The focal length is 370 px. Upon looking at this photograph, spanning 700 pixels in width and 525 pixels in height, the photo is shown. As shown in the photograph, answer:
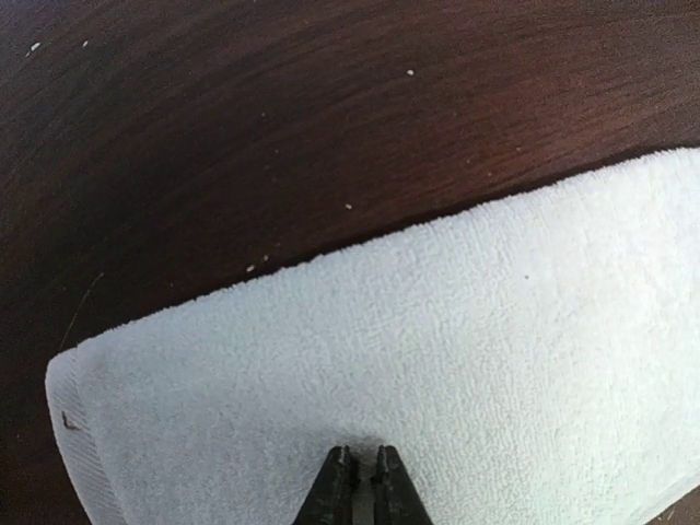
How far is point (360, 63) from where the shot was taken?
11.3cm

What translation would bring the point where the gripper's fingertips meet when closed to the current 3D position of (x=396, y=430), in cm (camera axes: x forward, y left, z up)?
(0.2, -0.9, 1.0)

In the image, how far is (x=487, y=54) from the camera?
11.2 cm

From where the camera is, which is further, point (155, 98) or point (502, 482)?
point (155, 98)

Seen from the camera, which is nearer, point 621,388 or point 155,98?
point 621,388

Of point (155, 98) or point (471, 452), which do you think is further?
point (155, 98)

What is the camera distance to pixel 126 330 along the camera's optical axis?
0.104 metres

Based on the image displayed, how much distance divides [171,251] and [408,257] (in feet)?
0.243

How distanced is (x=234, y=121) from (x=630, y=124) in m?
0.146

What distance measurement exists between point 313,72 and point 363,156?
38 millimetres

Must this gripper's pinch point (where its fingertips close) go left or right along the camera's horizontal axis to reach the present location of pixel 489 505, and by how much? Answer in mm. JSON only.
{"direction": "right", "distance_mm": 38}

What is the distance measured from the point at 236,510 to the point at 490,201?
0.124 metres

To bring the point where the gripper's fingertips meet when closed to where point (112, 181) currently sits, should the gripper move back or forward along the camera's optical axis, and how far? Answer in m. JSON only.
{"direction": "forward", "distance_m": 0.019}

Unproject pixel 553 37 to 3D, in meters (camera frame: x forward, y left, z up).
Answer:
(0.112, -0.078, 0.094)

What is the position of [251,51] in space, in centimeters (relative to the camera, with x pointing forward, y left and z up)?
(11.6, 4.0, 8.2)

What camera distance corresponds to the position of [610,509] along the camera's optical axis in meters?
0.087

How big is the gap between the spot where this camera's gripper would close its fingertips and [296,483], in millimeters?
22

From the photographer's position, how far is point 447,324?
9.8cm

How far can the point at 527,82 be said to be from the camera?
0.360 feet

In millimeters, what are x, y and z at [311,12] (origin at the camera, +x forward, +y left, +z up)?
(117, 19, 101)

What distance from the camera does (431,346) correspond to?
98mm

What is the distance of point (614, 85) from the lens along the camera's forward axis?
10.9 cm

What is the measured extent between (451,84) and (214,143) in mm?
82

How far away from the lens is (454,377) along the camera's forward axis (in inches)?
3.79

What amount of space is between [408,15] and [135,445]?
182 millimetres
